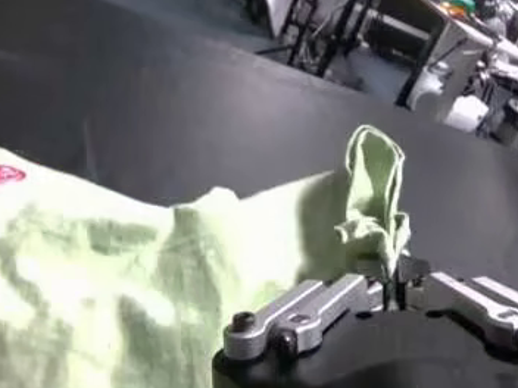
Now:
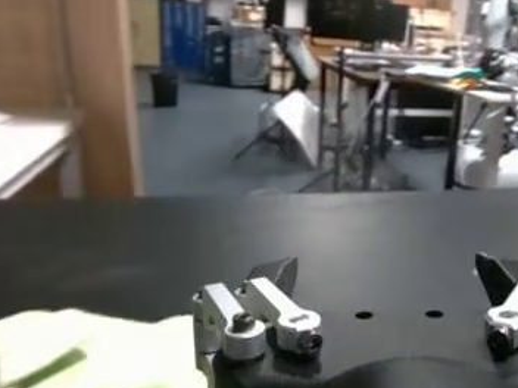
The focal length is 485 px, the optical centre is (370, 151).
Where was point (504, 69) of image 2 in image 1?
[495, 14]
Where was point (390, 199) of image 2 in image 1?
[342, 94]
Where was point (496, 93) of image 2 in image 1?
[480, 33]
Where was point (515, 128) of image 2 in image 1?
[483, 75]
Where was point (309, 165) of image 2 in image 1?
[271, 32]
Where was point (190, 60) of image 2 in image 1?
out of view
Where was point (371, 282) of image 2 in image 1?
[293, 172]
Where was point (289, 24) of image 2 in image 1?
out of view
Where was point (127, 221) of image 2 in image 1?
[39, 6]
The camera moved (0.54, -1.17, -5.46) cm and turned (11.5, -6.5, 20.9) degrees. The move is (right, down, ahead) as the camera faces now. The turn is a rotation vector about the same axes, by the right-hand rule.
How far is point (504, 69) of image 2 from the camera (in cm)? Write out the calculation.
Same point in image 1: (495, 14)
Lens distortion: small
With the camera's turn undone = (495, 14) rotated by (-11.5, 6.5, -20.9) degrees = (508, 66)
Disparity in x = 508 - 504 = 4 px, too small to triangulate
Depth by eye: about 271.5 cm
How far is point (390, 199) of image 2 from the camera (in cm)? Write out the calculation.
Same point in image 1: (342, 94)
Lens distortion: small
With the camera's turn undone = (342, 94) rotated by (-11.5, 6.5, -20.9) degrees = (395, 193)
Disparity in y = 193 - 199 = -6 px, too small to triangulate
Depth by eye: about 69.7 cm
